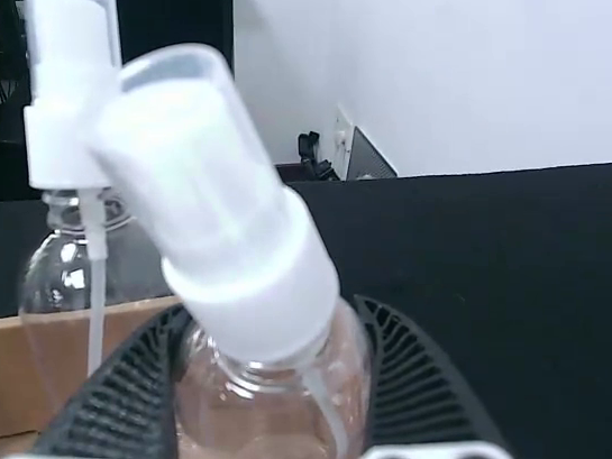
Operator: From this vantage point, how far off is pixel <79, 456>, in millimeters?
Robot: 81 millimeters
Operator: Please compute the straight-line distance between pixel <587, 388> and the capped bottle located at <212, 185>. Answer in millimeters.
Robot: 212 millimeters
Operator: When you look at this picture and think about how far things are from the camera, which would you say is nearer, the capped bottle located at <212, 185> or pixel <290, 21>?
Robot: the capped bottle located at <212, 185>
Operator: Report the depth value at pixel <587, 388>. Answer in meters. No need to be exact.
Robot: 0.22 meters
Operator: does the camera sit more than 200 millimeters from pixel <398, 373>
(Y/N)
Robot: N
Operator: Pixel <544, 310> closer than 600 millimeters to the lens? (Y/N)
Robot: Y
